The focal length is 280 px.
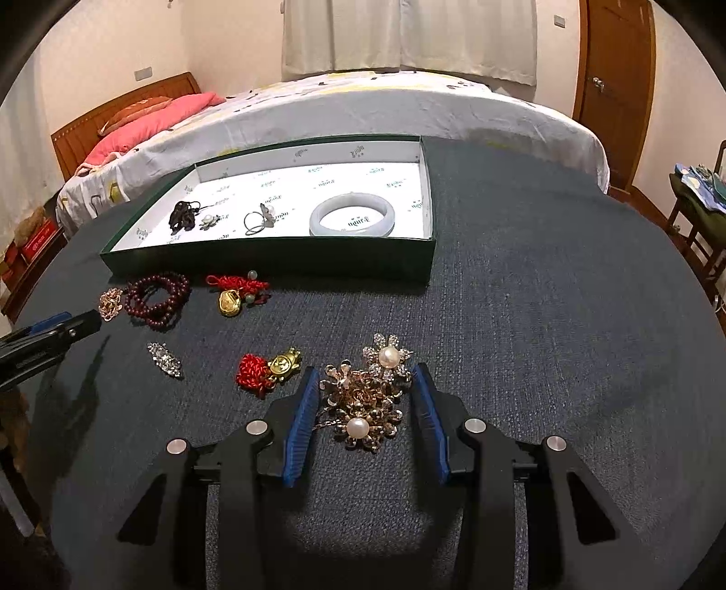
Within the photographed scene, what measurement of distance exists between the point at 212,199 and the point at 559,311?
14.59 inches

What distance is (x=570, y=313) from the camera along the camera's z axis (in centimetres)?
14.7

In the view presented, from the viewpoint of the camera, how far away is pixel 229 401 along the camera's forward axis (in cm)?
12.9

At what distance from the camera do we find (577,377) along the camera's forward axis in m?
0.117

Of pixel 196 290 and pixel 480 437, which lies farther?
pixel 196 290

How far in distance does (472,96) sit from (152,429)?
2.035 feet

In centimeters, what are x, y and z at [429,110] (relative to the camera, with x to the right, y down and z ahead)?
(12.1, -34.3, 42.7)

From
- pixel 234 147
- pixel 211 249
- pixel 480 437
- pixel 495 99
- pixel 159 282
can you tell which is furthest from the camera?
pixel 234 147

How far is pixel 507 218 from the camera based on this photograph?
0.727 ft

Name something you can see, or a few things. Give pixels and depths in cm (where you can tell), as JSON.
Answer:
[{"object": "green tray", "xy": [272, 264], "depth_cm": 17.3}, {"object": "ring", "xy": [260, 219]}, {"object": "bangle", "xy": [352, 214]}, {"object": "black cord", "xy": [183, 216]}]

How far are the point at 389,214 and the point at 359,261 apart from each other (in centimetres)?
6.9

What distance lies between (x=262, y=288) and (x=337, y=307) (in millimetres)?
51

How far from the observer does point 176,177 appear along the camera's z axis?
0.993ft

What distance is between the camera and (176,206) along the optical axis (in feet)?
0.820

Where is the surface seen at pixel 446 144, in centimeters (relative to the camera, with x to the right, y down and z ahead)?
(13.9, -25.5, 40.6)

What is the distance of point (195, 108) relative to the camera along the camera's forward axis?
3.528ft

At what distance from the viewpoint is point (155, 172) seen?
0.573 m

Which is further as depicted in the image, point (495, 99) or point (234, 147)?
point (234, 147)
